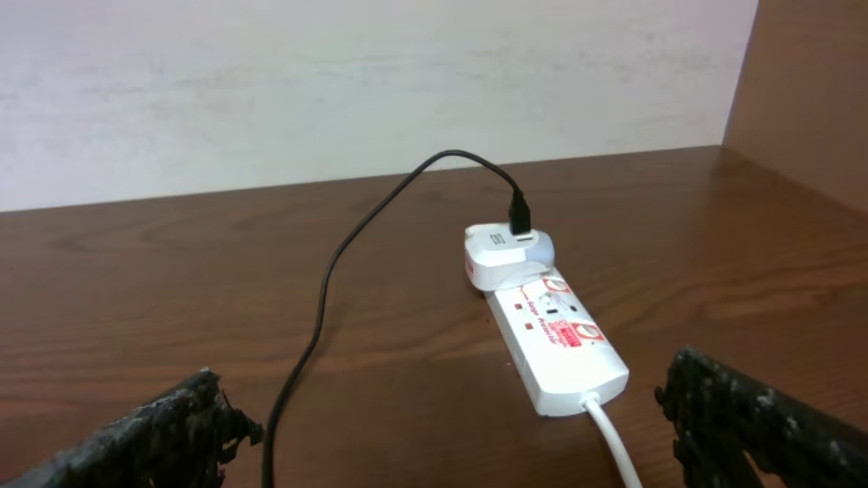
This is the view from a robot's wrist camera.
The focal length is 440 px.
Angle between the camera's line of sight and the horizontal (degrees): 32
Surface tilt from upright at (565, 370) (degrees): 86
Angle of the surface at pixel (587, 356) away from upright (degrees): 85
